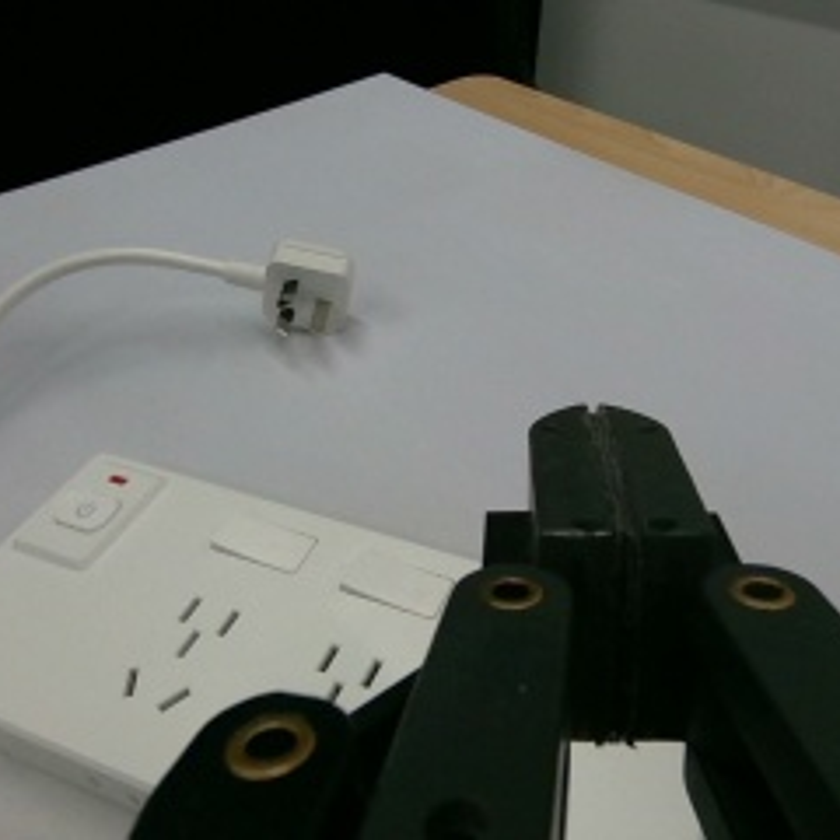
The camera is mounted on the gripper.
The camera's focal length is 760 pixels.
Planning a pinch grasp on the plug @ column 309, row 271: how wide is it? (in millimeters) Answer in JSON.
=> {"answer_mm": 37}
